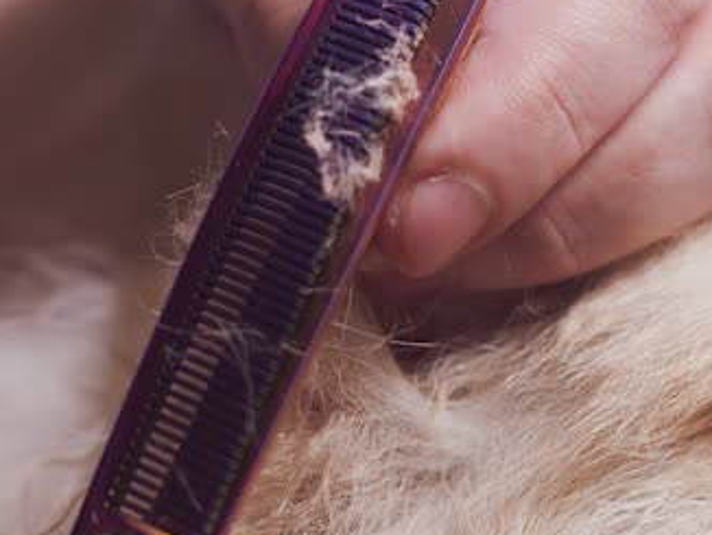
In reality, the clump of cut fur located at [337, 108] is 0.012 metres wide.
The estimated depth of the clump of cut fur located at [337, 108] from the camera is 0.228 metres.
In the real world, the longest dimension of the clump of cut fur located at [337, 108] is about 0.024 metres.
